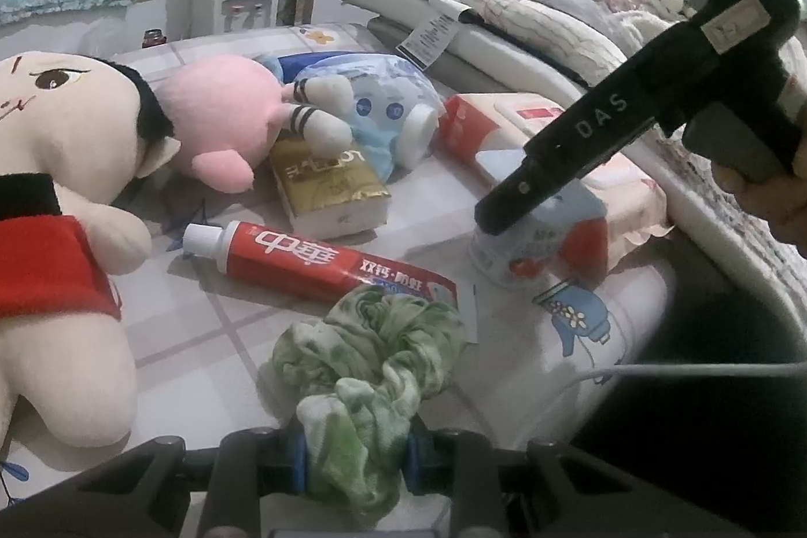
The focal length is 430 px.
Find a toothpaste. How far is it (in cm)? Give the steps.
Pixel: (319, 264)
Endpoints: (325, 302), (340, 246)
Apparent span = sqrt((340 - 325)^2 + (302 - 246)^2) = 58 px
Real span: about 3.0 cm
Depth = focal length * real span / apparent span = 430 * 3.0 / 58 = 22.2 cm
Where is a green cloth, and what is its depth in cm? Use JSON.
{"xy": [373, 363], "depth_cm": 14.5}
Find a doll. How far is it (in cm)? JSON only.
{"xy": [15, 218], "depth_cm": 12.3}
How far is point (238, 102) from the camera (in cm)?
22.1
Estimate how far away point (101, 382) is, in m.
0.136
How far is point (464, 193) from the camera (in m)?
0.308
